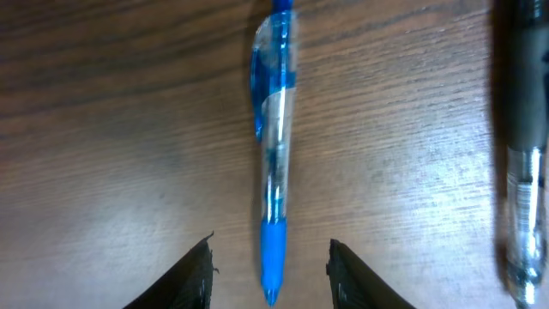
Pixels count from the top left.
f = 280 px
Input: How far must I translate sideways so my jaws align with the dark pen @ (521, 172)? Roughly is fine.
Output: 92 millimetres to the right
Input: What lateral and vertical jog brings the TCP onto the line toward the blue pen @ (274, 163)? Roughly is fine.
Output: 1 millimetre to the right and 21 millimetres up
Input: In the robot's wrist image, does the tool tip move up or down to aim at the dark pen @ (521, 172)?
Output: Up
Input: Along the line the hand is pointing, how far ahead of the fingertips does the dark pen @ (521, 172) lie? Roughly is fine.
Output: 18 millimetres
Input: please estimate depth for the blue pen @ (274, 163)
Roughly is fine.
Output: 111 millimetres
